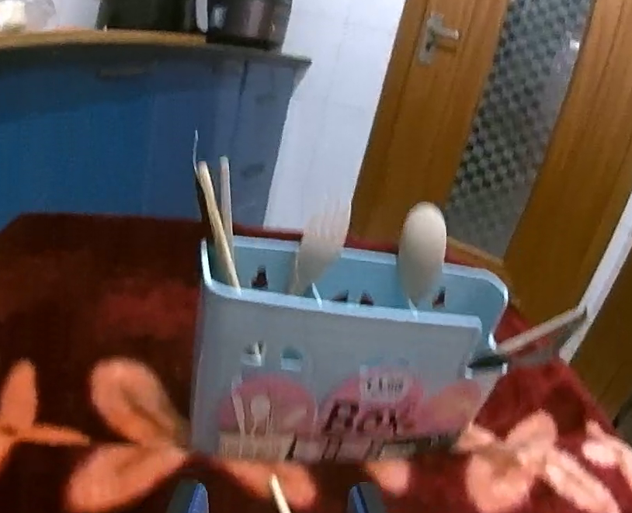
### What is the depth separation between the cloth located at (22, 414) and point (164, 278), the farther of the two? A rough figure will do. Reply in plain English.
Point (164, 278) is more remote from the camera than the cloth located at (22, 414) by 16 centimetres.

### What is the depth separation between point (54, 207) and point (625, 161), the farther of the two? A rough figure will do. Reply in plain English.
Point (625, 161) is more remote from the camera than point (54, 207) by 58 centimetres.

### How far is point (546, 154) from where the picture was taken? A rough figure will do. Reply in plain English.
The distance between the lens and point (546, 154) is 141 centimetres.

### Tell me the distance between the camera and the box located at (340, 374). A rough figure will do. Reply in plain English.
Relative to the camera, the box located at (340, 374) sits at a depth of 24 centimetres.

### Let me know how far beyond point (321, 502) point (601, 290) sits along the viewing direction. A rough figure will do. Reply in plain English.
The depth of point (601, 290) exceeds that of point (321, 502) by 121 centimetres.

